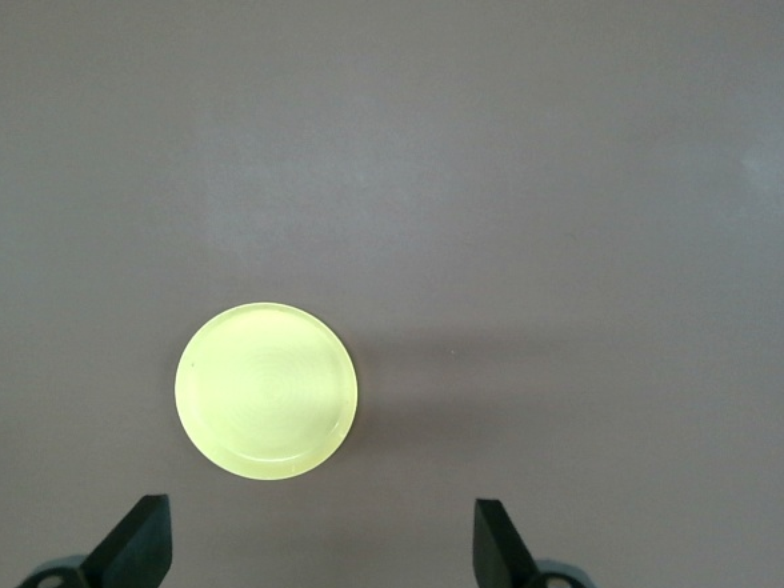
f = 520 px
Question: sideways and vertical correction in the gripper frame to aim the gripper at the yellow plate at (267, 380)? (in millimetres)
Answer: Left 83 millimetres and down 45 millimetres

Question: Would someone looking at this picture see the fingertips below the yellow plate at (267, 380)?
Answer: Yes

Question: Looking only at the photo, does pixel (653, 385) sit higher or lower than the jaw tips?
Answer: Higher

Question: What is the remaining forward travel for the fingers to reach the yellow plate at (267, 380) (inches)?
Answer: 14.7 inches

